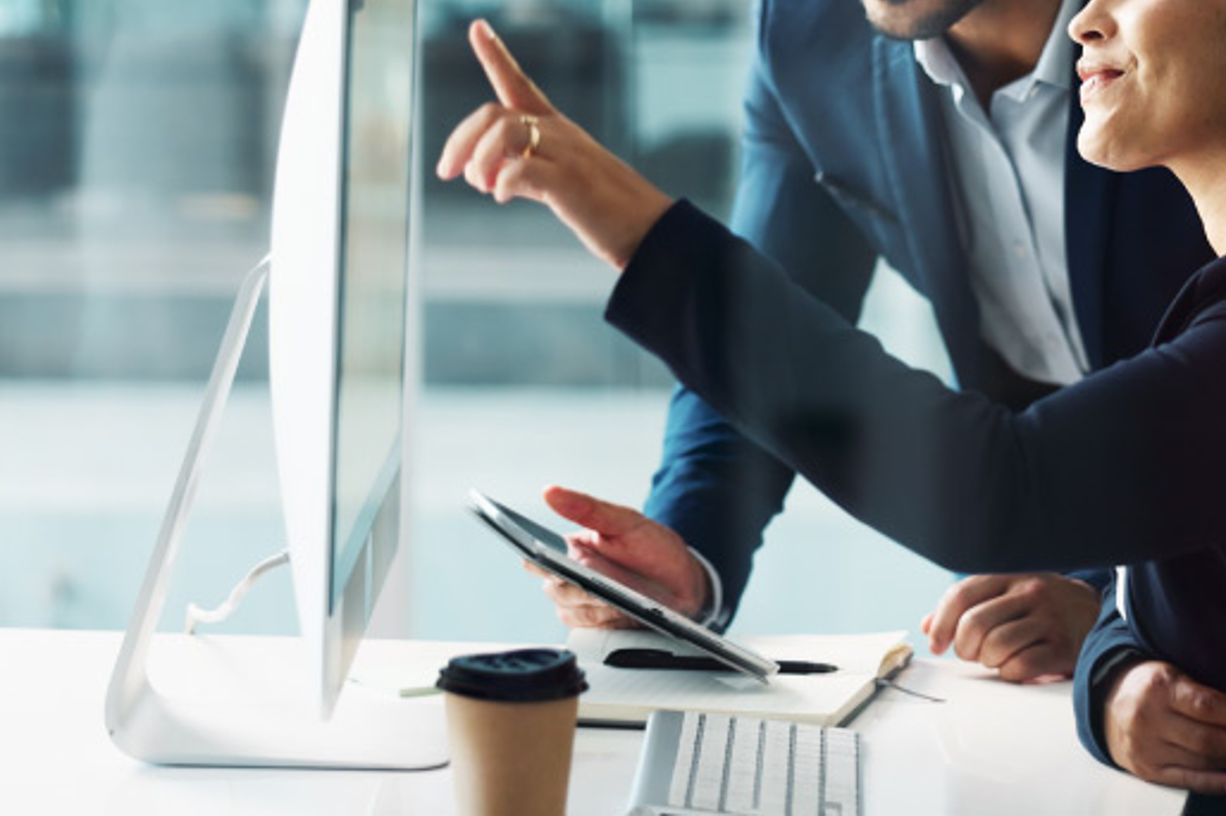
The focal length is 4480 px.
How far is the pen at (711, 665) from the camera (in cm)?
302.6
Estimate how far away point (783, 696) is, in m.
2.978
